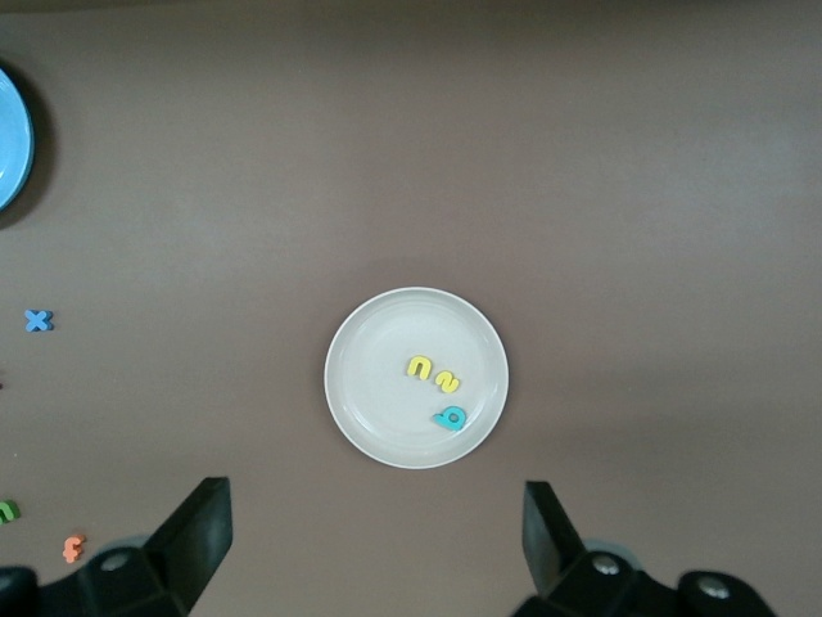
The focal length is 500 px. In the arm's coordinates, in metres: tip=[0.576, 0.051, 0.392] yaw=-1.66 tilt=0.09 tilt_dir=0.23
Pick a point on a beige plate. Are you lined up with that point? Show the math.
Beige plate: at (373, 386)
Spot straight below the gripper: (411, 352)
Offset right in the image ≈ -0.043 m
Offset up in the image ≈ -0.038 m
Image right, in the arm's axes = (cos(yaw), sin(yaw)) = (cos(-1.66), sin(-1.66)) = (-0.089, -0.996)
Image up, in the arm's axes = (-sin(yaw), cos(yaw)) = (0.996, -0.089)
Move = offset right × image right + offset up × image up = -0.043 × (-0.089, -0.996) + (-0.038) × (0.996, -0.089) = (-0.034, 0.046) m
Goal = tip + move = (0.576, 0.051) + (-0.034, 0.046) = (0.542, 0.097) m
Length of the move = √((-0.034)² + 0.046²) = 0.057 m
Lined up (within 0.02 m)? 0.057 ≥ 0.02, so no
